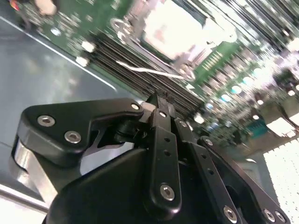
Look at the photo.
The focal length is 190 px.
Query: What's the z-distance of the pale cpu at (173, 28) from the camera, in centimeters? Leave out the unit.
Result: 16.7
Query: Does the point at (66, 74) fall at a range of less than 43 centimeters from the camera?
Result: yep
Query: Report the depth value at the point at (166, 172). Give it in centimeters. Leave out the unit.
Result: 7.0
